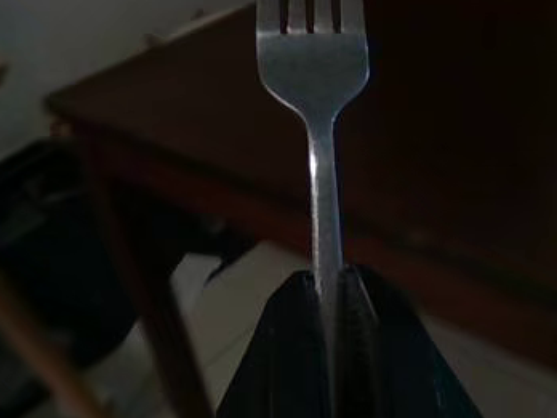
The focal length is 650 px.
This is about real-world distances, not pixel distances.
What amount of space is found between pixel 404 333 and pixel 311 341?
1.2 centimetres

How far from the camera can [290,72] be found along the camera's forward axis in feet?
0.420

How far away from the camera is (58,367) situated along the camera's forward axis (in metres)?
0.794

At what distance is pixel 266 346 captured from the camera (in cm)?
8.3

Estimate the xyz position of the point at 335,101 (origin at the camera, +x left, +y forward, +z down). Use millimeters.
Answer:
(-11, 123, -20)

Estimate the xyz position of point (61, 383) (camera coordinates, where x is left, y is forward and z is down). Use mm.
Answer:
(271, 802, 218)

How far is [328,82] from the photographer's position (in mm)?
125

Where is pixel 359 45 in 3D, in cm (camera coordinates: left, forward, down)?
(-1.6, 12.7, -3.2)

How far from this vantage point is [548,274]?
26.7 cm

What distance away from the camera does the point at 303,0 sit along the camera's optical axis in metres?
0.127

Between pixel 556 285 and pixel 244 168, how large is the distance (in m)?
0.190

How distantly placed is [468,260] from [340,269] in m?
0.199

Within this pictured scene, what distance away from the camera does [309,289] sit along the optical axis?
3.75 inches

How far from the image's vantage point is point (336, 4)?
0.440 ft

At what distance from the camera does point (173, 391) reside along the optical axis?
0.726 metres
